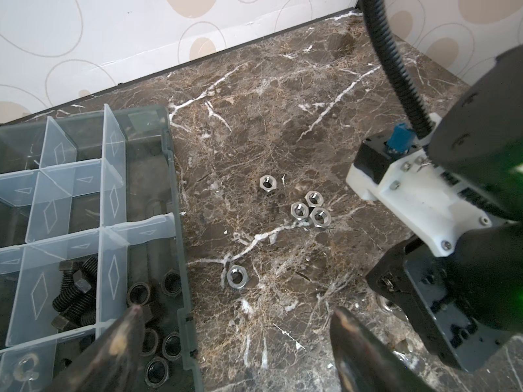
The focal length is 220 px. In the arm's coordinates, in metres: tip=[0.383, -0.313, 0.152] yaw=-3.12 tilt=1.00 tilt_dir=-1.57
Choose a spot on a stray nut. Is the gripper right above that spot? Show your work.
Stray nut: at (267, 180)
Spot straight below the gripper: (230, 325)
Error right in the image ≈ 0.046 m
Error up in the image ≈ 0.153 m
Image right, in the arm's axes = (cos(yaw), sin(yaw)) = (cos(-3.12), sin(-3.12)) = (-1.000, -0.022)
Image up, in the arm's axes = (-sin(yaw), cos(yaw)) = (0.022, -1.000)
Move = error right × image right + error up × image up = 0.046 × (-1.000, -0.022) + 0.153 × (0.022, -1.000) = (-0.043, -0.154) m
New position = tip + move = (0.383, -0.313) + (-0.043, -0.154) = (0.340, -0.467) m
Distance to move = √((-0.043)² + (-0.154)²) = 0.160 m
Lined up (within 0.02 m)? 0.160 ≥ 0.02, so no
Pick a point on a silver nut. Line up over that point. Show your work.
Silver nut: at (320, 215)
Spot straight below the gripper: (230, 325)
Error right in the image ≈ 0.107 m
Error up in the image ≈ 0.110 m
Image right, in the arm's axes = (cos(yaw), sin(yaw)) = (cos(-3.12), sin(-3.12)) = (-1.000, -0.022)
Image up, in the arm's axes = (-sin(yaw), cos(yaw)) = (0.022, -1.000)
Move = error right × image right + error up × image up = 0.107 × (-1.000, -0.022) + 0.110 × (0.022, -1.000) = (-0.105, -0.112) m
New position = tip + move = (0.383, -0.313) + (-0.105, -0.112) = (0.278, -0.425) m
Distance to move = √((-0.105)² + (-0.112)²) = 0.154 m
Lined up already (within 0.02 m)? 0.154 ≥ 0.02, so no
